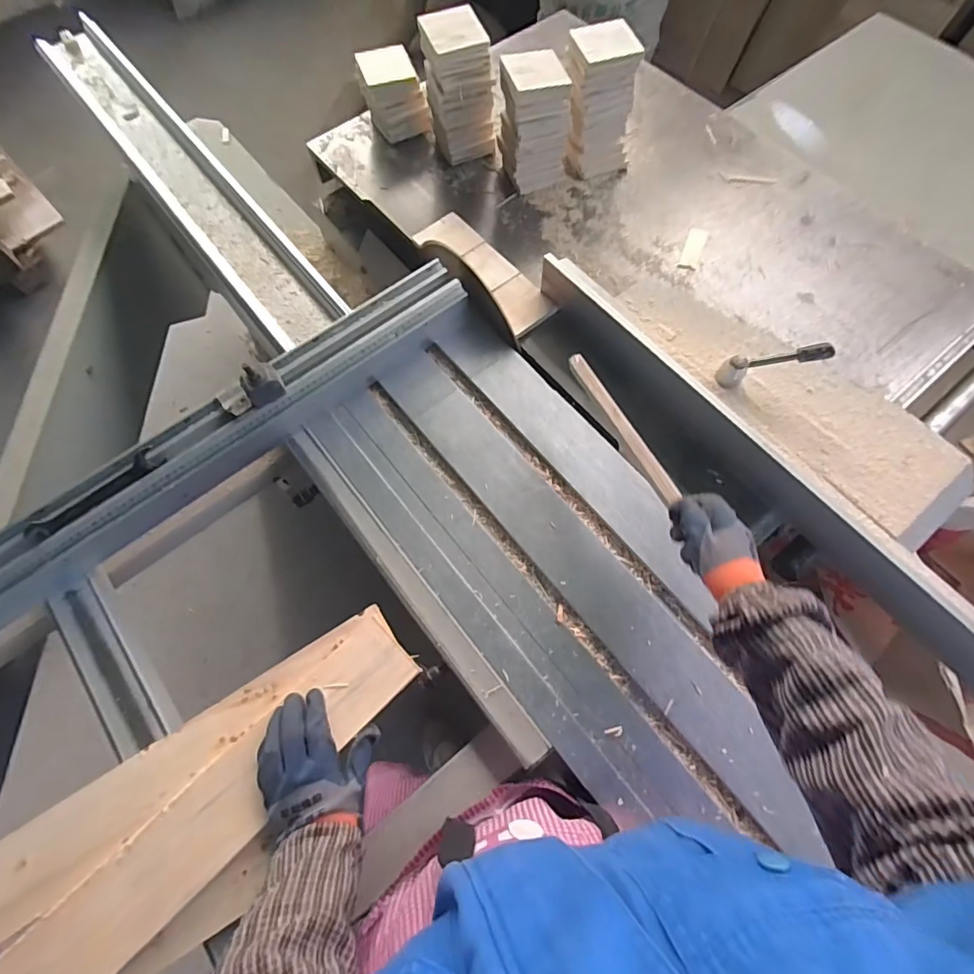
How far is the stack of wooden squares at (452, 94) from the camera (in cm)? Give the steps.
Edge pixels: (450, 8), (471, 161)
Physical size ≈ 26.7 cm
Size in the image = √((471 - 450)² + (161 - 8)²) = 154 px
Focal length ≈ 500 px
Distance = focal length · physical size / size in the image = 500 · 26.7 / 154 = 86.7 cm
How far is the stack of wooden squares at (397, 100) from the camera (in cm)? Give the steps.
Edge pixels: (377, 48), (409, 139)
Physical size ≈ 17.9 cm
Size in the image = √((409 - 377)² + (139 - 48)²) = 96 px
Distance = focal length · physical size / size in the image = 500 · 17.9 / 96 = 93.2 cm
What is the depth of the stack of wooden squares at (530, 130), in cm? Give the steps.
Edge pixels: (533, 51), (533, 192)
Physical size ≈ 23.7 cm
Size in the image = 192 - 51 = 141 px
Distance = focal length · physical size / size in the image = 500 · 23.7 / 141 = 84.0 cm
